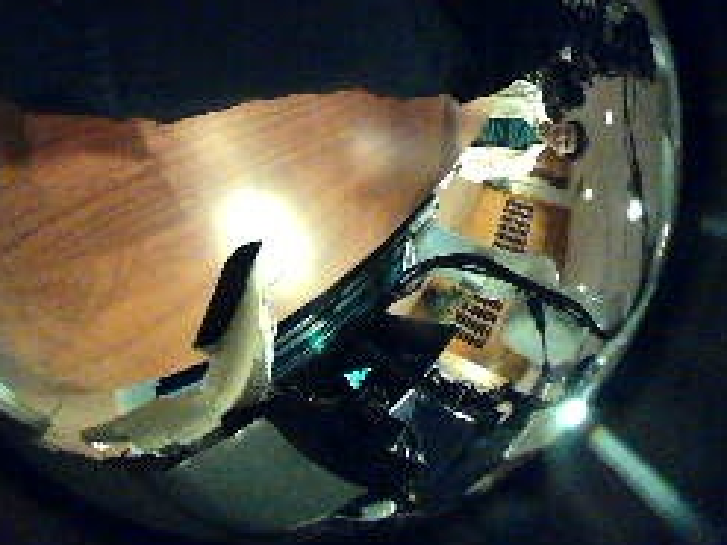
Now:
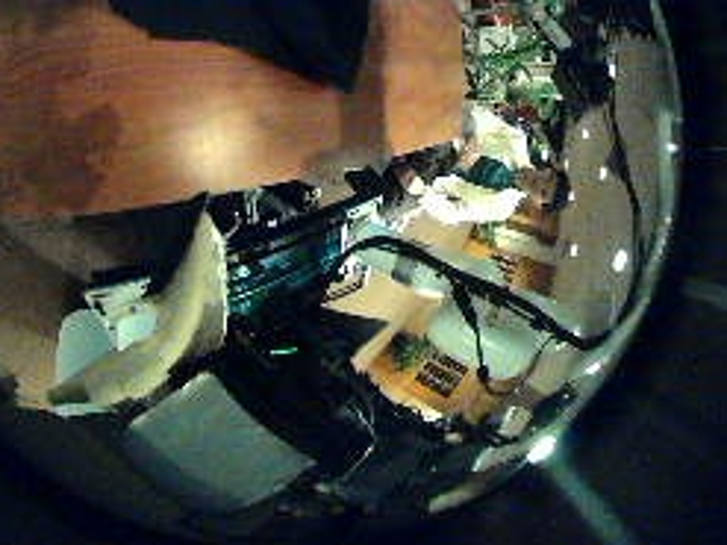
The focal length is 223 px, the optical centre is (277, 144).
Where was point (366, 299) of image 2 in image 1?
hidden
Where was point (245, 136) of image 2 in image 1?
[337, 228]
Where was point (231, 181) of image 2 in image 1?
[321, 286]
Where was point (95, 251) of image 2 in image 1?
hidden
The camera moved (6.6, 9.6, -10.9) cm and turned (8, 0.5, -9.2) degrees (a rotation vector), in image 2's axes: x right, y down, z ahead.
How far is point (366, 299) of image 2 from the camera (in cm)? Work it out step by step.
In image 1: hidden, so can't triangulate
Depth ≈ 199.8 cm
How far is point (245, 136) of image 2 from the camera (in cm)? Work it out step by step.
In image 1: (337, 228)
Lens distortion: small
Without the rotation = (337, 228) rotated by (-8, -0.5, 9.2) degrees = (321, 275)
Parallax in y = 275 − 136 = 139 px
Pixels from centre = 275 − 144 = 131 px
Depth = (focal length × move down − pixels from centre × move ahead) ÷ parallax = (223 × 9.6 − 131 × (-10.9)) ÷ 139 = (2140.8 − (-1427.9)) ÷ 139 = 3568.7 ÷ 139 = 25.7 cm
